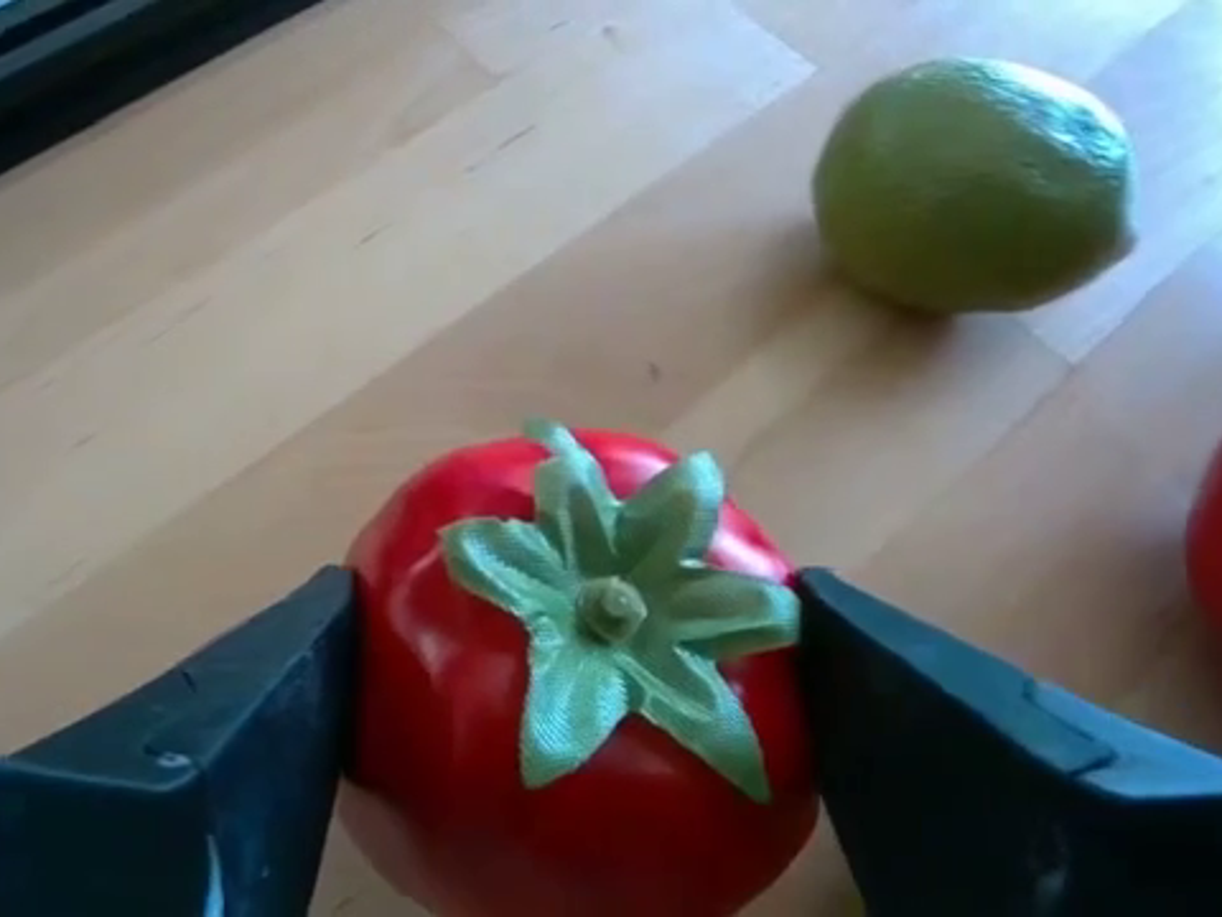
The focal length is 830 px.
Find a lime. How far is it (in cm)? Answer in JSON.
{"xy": [976, 184], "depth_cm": 15.0}
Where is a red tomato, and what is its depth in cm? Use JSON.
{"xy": [576, 668], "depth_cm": 8.6}
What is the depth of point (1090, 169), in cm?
14.7
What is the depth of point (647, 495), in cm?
9.7
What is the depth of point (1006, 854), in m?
0.064
